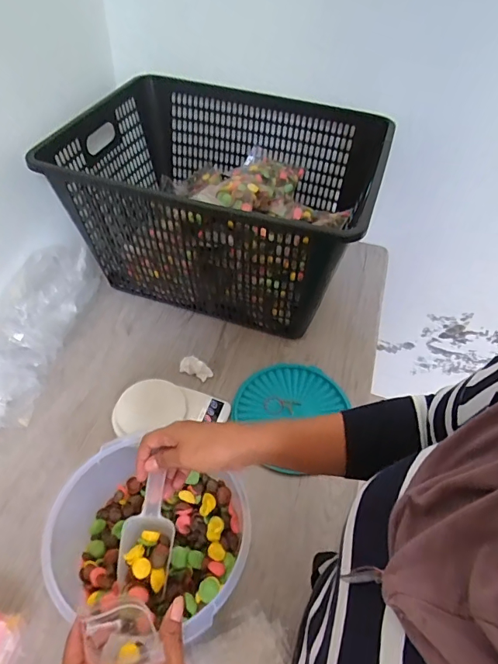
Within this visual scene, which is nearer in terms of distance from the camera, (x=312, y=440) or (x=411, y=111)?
(x=312, y=440)

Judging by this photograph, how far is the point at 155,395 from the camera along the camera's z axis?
2.401ft

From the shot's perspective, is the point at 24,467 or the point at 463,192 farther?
the point at 463,192

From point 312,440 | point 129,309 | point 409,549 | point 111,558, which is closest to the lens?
point 409,549

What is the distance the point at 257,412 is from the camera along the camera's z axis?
29.74 inches

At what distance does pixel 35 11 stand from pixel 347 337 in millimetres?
832

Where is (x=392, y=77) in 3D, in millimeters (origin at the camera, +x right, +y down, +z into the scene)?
(238, -423, 730)

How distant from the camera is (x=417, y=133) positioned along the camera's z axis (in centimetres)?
80.0

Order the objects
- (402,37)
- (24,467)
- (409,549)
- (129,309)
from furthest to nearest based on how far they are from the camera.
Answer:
(129,309), (24,467), (402,37), (409,549)

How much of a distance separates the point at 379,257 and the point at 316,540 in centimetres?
67.4

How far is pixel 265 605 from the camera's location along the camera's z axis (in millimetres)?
572

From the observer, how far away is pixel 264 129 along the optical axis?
0.93 m

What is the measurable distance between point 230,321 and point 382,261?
41.6 cm

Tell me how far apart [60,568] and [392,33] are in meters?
0.80

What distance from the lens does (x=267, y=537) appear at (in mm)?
624

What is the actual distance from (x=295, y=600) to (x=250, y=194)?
0.63m

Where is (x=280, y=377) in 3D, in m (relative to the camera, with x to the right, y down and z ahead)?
(0.057, 0.083, 0.800)

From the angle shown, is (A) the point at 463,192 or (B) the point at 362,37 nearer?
(B) the point at 362,37

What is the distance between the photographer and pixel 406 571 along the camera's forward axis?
0.24m

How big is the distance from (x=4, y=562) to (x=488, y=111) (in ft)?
3.31

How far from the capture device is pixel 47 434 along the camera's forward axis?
711 mm

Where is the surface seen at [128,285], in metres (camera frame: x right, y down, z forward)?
(-0.248, -0.097, 0.903)

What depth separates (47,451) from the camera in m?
0.69
